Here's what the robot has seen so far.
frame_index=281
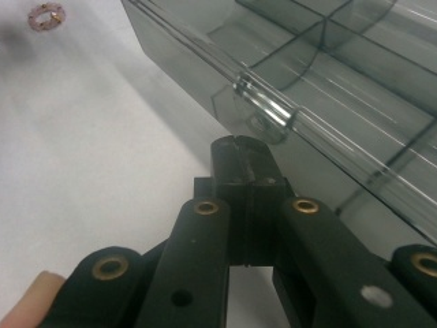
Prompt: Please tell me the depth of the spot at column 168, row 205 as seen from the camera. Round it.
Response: The camera is separated from the spot at column 168, row 205 by 12 cm.

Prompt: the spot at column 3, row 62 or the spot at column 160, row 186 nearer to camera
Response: Of the spot at column 3, row 62 and the spot at column 160, row 186, the shallower in depth is the spot at column 160, row 186.

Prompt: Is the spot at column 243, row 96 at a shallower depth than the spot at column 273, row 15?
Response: Yes.

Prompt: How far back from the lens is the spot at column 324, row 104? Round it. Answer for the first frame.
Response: The spot at column 324, row 104 appears at a camera distance of 13 cm.

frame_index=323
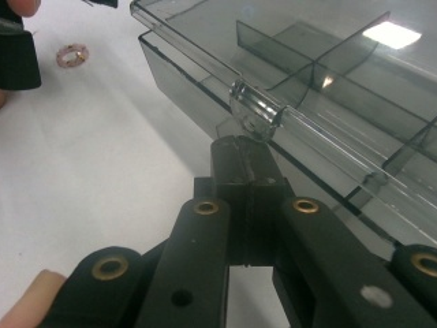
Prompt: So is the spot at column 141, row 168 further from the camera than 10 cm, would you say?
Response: Yes.

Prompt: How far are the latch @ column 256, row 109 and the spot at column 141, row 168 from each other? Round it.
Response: The segment joining the latch @ column 256, row 109 and the spot at column 141, row 168 has a length of 9 cm.

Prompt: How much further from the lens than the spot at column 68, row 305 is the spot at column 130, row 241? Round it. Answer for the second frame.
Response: Along the optical axis, the spot at column 130, row 241 lies beyond the spot at column 68, row 305 by 8 cm.

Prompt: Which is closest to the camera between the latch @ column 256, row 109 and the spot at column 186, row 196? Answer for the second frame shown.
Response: Of the two, the latch @ column 256, row 109 and the spot at column 186, row 196, the one nearest the camera is the latch @ column 256, row 109.

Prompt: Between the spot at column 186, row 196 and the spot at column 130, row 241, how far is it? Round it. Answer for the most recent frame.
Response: The vector from the spot at column 130, row 241 to the spot at column 186, row 196 has a length of 3 cm.

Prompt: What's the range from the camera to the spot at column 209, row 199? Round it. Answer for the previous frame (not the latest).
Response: In camera coordinates, the spot at column 209, row 199 has a depth of 7 cm.

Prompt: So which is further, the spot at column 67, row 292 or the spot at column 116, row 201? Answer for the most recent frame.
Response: Between the spot at column 67, row 292 and the spot at column 116, row 201, the one lying at greater depth is the spot at column 116, row 201.

